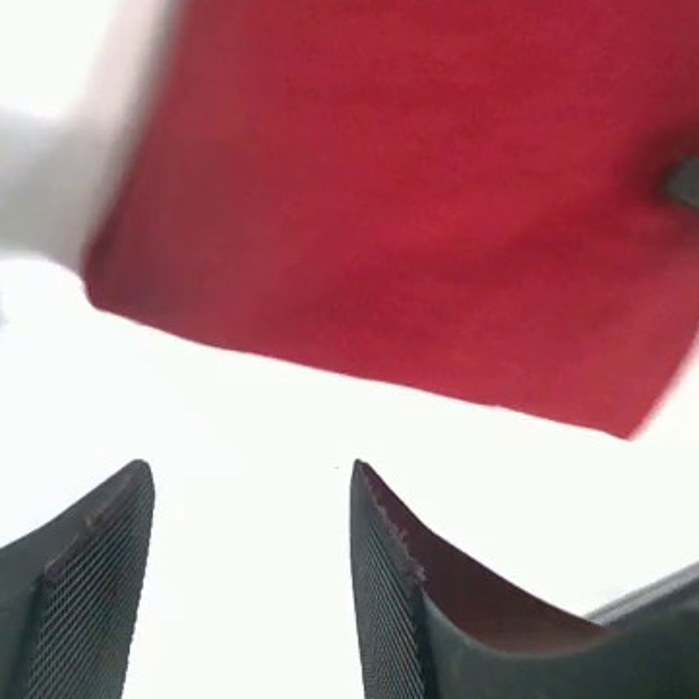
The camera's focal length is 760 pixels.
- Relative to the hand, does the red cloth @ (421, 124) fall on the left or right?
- Right
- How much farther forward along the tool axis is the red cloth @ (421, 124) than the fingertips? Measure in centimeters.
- Approx. 9.7 centimeters
